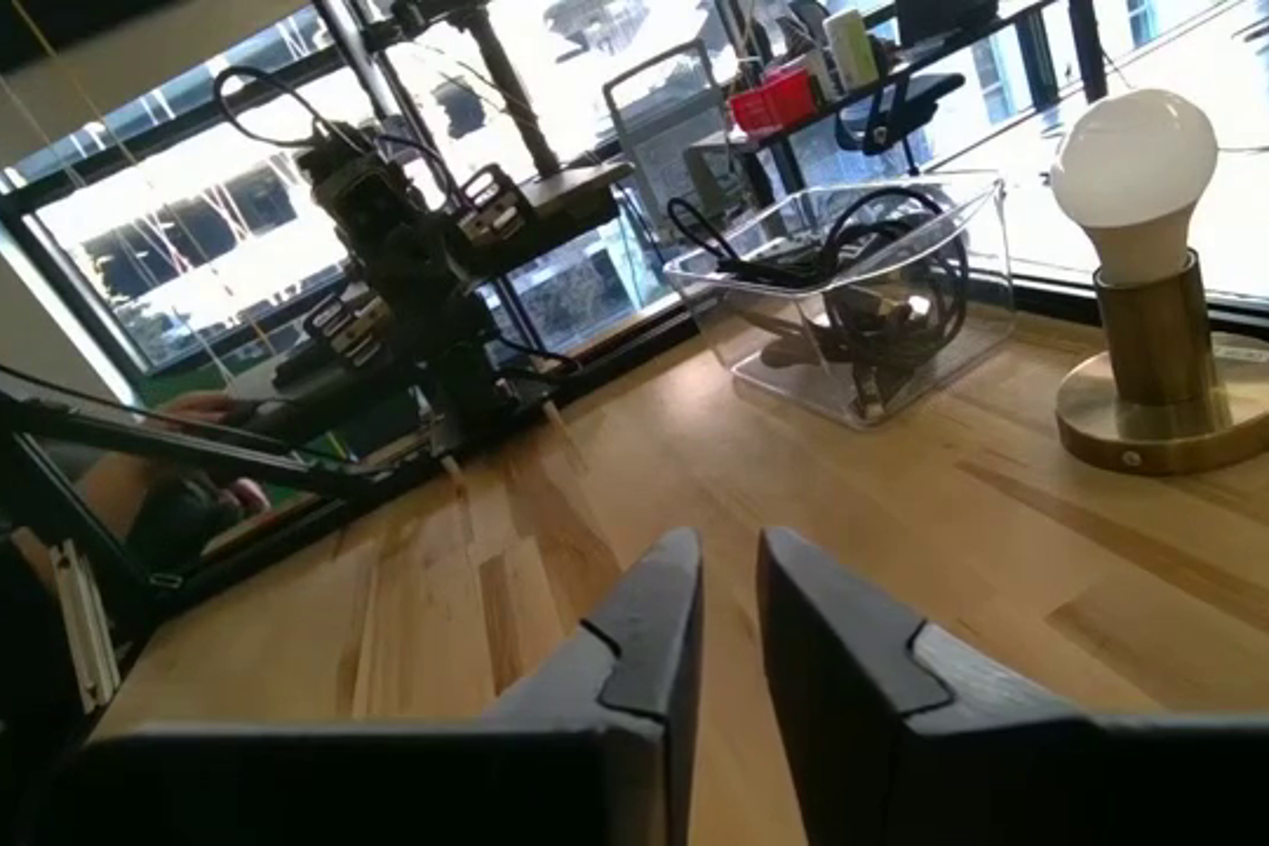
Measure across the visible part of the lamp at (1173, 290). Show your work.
True size ~ 15.4 cm
Edges: (1168, 91), (1179, 470)
Size in the image = sqrt((1179 - 1168)**2 + (470 - 91)**2) = 379 px
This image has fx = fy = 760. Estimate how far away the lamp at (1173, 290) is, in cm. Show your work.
Distance from the camera = focal length * true size / size in the image = 760 * 15.4 / 379 = 30.9 cm
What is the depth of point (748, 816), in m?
0.273
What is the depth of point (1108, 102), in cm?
30.7
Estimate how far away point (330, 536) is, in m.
0.710
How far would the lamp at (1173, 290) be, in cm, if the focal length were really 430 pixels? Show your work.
Distance from the camera = focal length * true size / size in the image = 430 * 15.4 / 379 = 17.5 cm
